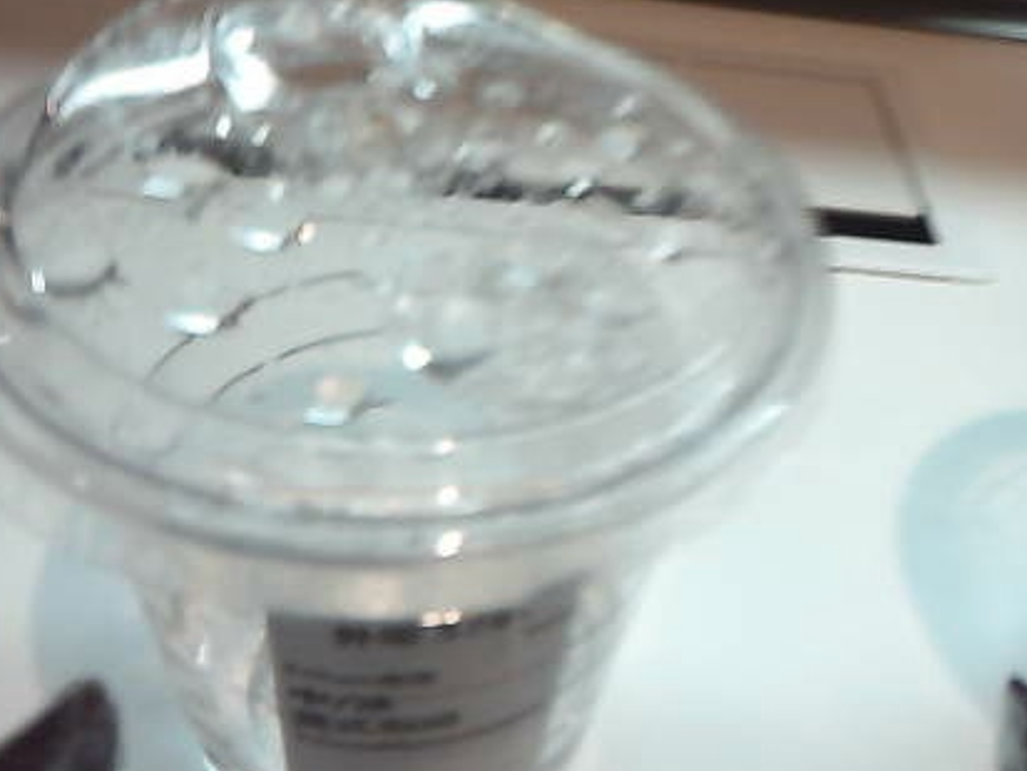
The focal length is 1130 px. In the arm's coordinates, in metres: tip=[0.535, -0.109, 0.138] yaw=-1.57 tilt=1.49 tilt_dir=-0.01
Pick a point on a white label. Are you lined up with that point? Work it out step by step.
White label: at (419, 715)
Spot straight below the gripper: below the image
Error right in the image ~ -0.014 m
Error up in the image ~ 0.021 m
Image right, in the arm's axes = (cos(yaw), sin(yaw)) = (cos(-1.57), sin(-1.57)) = (0.001, -1.000)
Image up, in the arm's axes = (-sin(yaw), cos(yaw)) = (1.000, 0.001)
Move = error right * image right + error up * image up = -0.014 * (0.001, -1.000) + 0.021 * (1.000, 0.001) = (0.021, 0.014) m
New position = tip + move = (0.535, -0.109) + (0.021, 0.014) = (0.556, -0.095) m
Length of the move = sqrt(0.021**2 + 0.014**2) = 0.025 m
Lined up (within 0.02 m)? 0.025 >= 0.02, so no
